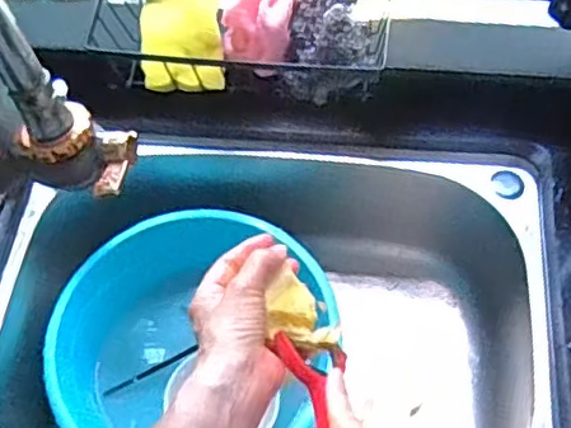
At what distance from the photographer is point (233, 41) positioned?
645 mm

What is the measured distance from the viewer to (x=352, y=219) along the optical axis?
90.4cm

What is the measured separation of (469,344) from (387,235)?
0.560 ft

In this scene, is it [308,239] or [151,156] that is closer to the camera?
[151,156]

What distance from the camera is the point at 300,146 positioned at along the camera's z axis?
0.832 meters

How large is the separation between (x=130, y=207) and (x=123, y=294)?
0.335 feet

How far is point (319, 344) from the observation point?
49.6 centimetres

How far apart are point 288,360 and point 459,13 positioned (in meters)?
0.428

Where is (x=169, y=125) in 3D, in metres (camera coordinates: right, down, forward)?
(-0.131, -0.100, 0.823)

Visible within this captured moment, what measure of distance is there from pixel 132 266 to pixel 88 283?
0.053m

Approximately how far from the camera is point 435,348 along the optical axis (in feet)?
2.822

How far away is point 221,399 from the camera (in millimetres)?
431

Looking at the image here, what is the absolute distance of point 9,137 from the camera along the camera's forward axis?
486 mm

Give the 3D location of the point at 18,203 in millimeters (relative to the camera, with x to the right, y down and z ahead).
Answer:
(-283, -10, 770)

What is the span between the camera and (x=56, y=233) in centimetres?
79.1

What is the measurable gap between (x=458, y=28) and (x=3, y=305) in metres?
0.558

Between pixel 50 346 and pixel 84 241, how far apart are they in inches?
4.79

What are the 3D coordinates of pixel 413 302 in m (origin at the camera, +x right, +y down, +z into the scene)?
(0.165, 0.114, 0.895)

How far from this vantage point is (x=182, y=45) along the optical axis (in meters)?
0.625
